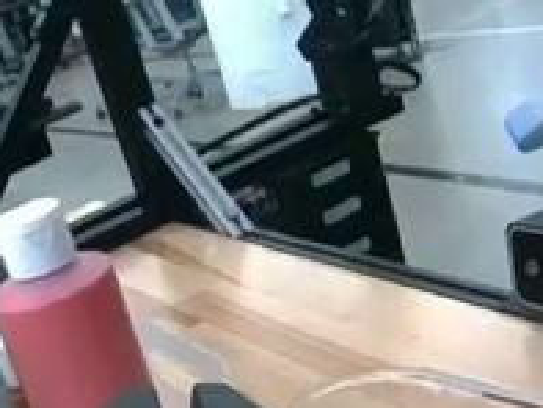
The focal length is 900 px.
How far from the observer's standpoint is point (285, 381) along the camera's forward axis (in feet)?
1.669

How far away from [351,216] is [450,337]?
458 mm

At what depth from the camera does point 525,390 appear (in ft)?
1.465

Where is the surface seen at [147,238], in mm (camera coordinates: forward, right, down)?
(831, -118, 32)

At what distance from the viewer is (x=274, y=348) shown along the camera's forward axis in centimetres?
55.2

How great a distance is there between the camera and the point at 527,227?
1.574 ft

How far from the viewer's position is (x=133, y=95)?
2.710ft

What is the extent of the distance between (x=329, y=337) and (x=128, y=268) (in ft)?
0.900

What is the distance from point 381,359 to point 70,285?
0.237m

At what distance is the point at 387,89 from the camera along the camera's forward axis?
0.977 m

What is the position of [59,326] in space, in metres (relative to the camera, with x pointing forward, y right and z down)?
(0.313, -0.077, 0.044)

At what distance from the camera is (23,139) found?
792 millimetres

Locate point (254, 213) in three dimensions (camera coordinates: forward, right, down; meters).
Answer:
(0.895, -0.020, 0.010)

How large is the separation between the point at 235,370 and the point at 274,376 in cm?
3.0

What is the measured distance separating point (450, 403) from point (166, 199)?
17.72 inches

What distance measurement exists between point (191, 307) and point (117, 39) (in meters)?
0.291

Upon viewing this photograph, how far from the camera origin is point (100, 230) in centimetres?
83.3

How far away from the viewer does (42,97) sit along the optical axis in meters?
0.796
